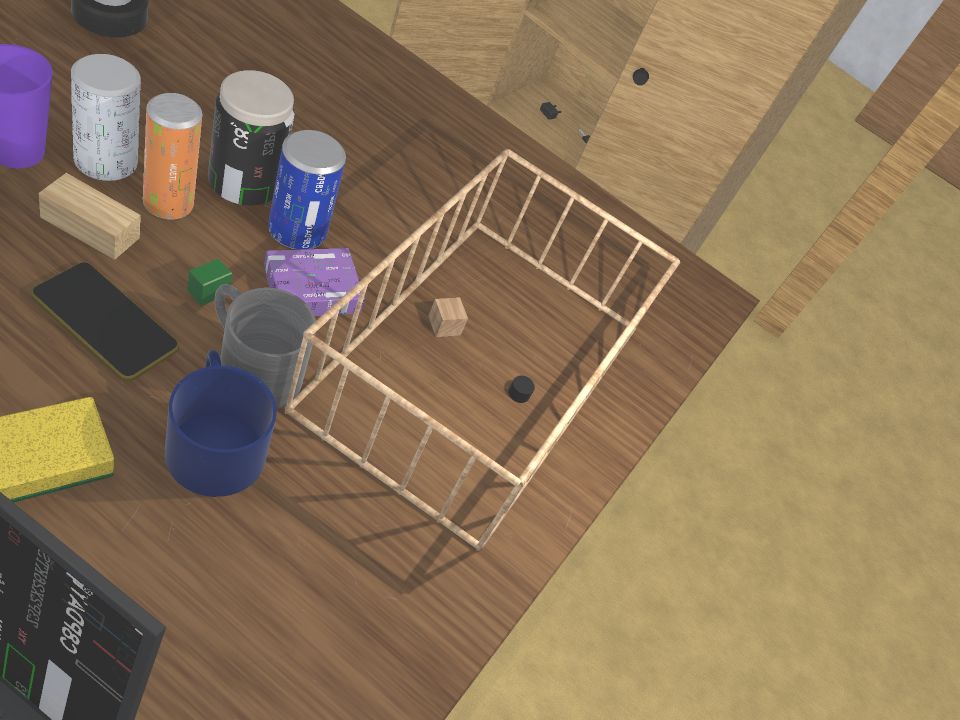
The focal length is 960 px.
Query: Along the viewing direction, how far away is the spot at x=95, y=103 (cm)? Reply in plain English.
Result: Approximately 96.5 cm.
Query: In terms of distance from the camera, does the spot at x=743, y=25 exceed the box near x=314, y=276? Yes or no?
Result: yes
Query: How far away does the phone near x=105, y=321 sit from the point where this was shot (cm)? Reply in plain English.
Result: Depth: 93.0 cm.
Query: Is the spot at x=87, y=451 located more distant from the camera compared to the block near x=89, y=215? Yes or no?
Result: no
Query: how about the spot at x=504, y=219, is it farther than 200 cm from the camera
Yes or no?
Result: no
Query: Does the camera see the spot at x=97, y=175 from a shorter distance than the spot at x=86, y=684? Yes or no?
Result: no
